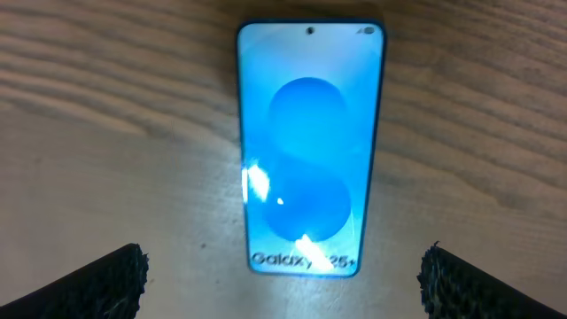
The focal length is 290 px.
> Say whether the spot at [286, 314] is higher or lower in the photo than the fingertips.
In the photo, the spot at [286, 314] appears lower than the fingertips.
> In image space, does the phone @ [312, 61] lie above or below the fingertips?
In the image, the phone @ [312, 61] is above the fingertips.
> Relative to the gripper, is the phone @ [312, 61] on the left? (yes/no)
No.
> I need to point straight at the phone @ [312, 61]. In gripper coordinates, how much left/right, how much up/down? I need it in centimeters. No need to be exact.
1 centimeter to the right and 5 centimeters up.
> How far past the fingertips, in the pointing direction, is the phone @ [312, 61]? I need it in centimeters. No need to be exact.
8 centimeters.
